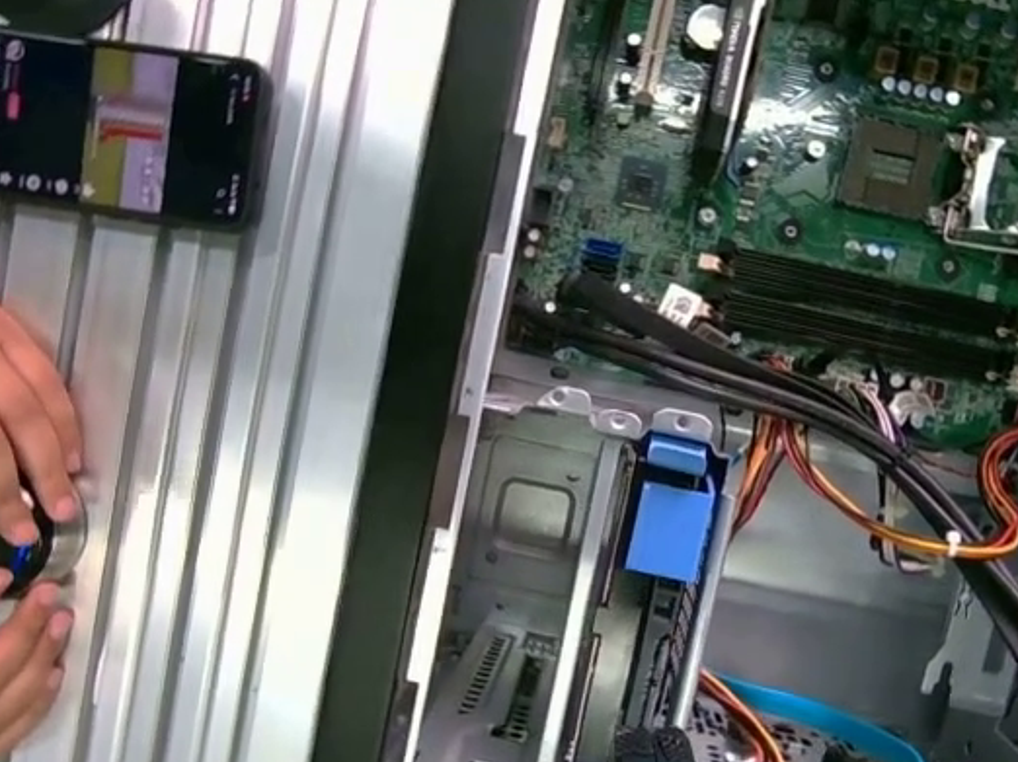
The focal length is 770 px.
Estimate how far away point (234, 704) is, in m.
0.392
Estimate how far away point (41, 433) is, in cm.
35.4
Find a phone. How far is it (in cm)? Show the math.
Pixel: (102, 127)
Edges: (109, 215), (130, 45)
Size in the image = sqrt((130 - 109)^2 + (215 - 45)^2) = 171 px
Real size: about 7.9 cm
Depth = focal length * real size / size in the image = 770 * 7.9 / 171 = 35.6 cm
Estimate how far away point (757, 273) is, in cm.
35.0
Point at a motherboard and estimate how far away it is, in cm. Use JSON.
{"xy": [851, 176], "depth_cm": 35.2}
